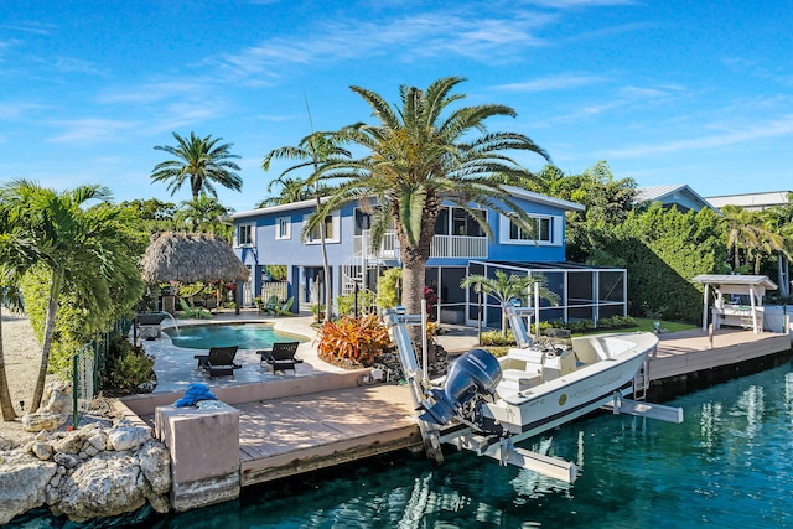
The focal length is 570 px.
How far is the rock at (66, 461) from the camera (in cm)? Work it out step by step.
Edges: (52, 457), (79, 461)
Physical size ≈ 39.1 cm
Size in the image = √((79 - 52)² + (461 - 457)²) = 27 px
Depth = focal length · physical size / size in the image = 570 · 39.1 / 27 = 825.4 cm
